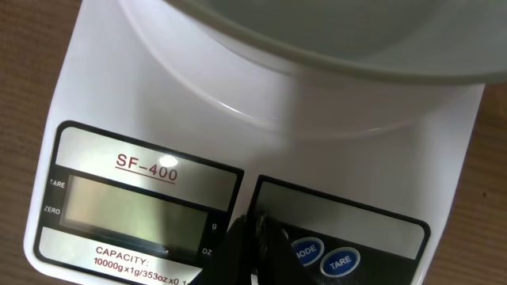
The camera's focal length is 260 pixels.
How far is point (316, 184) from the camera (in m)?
0.095
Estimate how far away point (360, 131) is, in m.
0.093
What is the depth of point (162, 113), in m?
0.090
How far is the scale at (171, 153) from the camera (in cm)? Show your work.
True span: about 15.1 cm
Opposite edges: (47, 123), (444, 226)
Span in pixels = sqrt((444 - 47)^2 + (226 - 123)^2) = 410 px
Distance from the camera = focal length * true span / span in pixels = 260 * 15.1 / 410 = 9.6 cm
